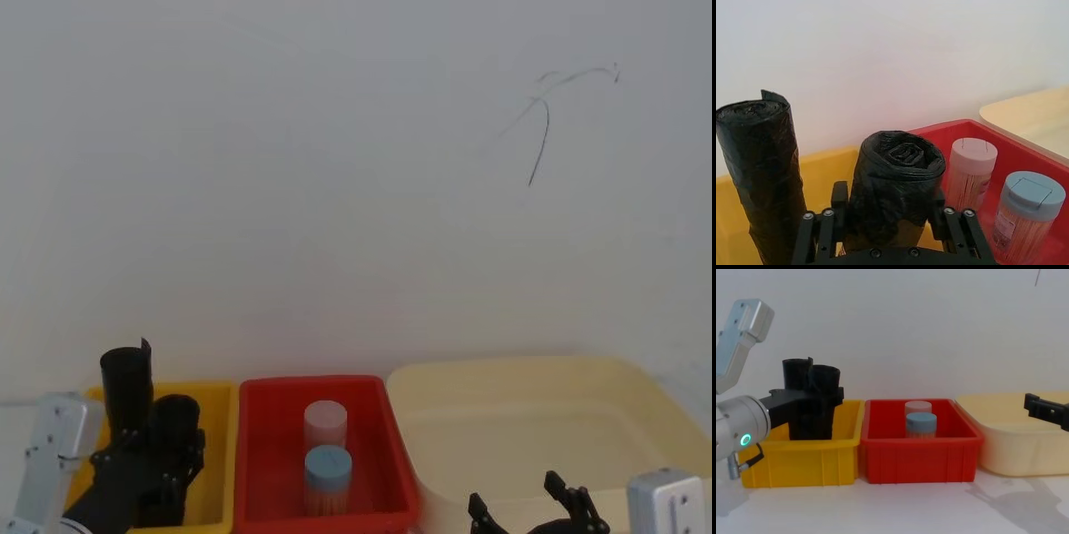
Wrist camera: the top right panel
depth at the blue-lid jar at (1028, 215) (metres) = 0.233
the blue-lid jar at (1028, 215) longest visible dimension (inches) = 3.5
